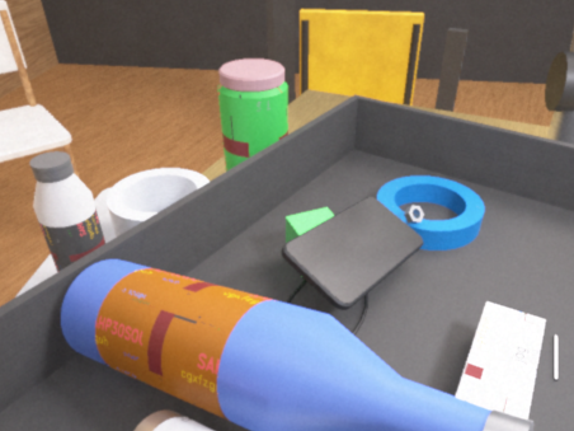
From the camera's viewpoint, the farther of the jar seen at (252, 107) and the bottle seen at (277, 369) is the jar.
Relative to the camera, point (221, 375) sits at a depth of 269 millimeters.
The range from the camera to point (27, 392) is 367 millimeters.
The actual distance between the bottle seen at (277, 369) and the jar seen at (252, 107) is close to 351 millimeters.
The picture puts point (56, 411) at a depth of 353 millimeters.
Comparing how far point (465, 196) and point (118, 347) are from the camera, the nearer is point (118, 347).
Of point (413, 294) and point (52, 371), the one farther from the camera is point (413, 294).
